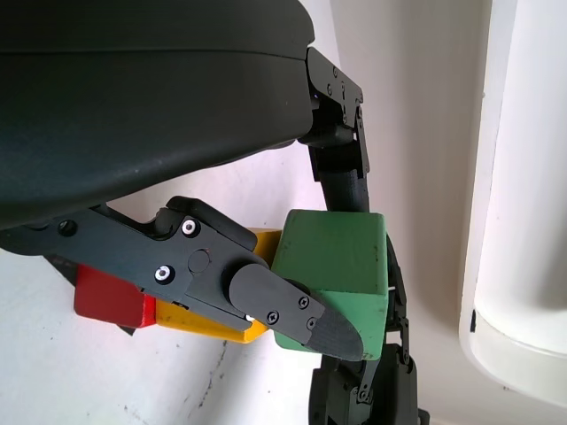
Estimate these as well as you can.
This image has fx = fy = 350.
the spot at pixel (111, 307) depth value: 5.7 in
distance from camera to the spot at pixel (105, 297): 5.8 in
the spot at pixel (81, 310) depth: 5.9 in
